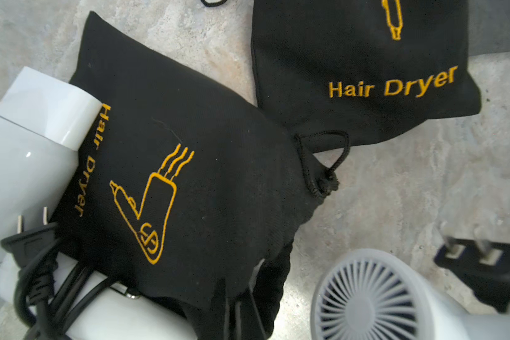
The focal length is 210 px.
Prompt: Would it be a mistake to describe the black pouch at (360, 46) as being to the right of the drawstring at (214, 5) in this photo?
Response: no

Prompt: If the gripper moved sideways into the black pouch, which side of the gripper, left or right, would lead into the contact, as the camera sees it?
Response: right

